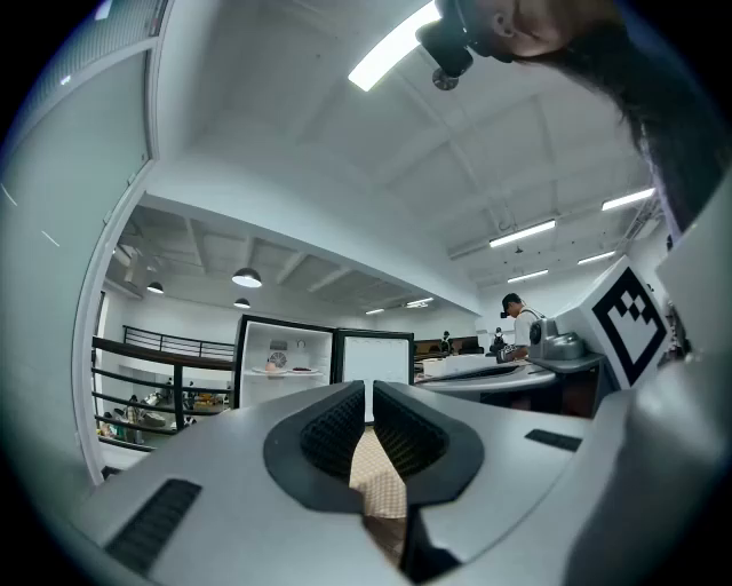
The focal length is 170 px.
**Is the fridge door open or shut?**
The fridge door is open.

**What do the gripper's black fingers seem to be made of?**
They seem to be made of rubber or a flexible plastic.

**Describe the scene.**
A fisheye view looks past a grey gripper with black ribbed fingers into a large white room with bright ceiling lights. Ahead is a small fridge, with a dark railing to the left and a person in a cap standing to the right. Part of another person is visible close to the camera at the upper right.

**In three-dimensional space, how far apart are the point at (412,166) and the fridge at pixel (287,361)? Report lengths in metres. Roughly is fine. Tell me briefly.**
I get 3.0 m.

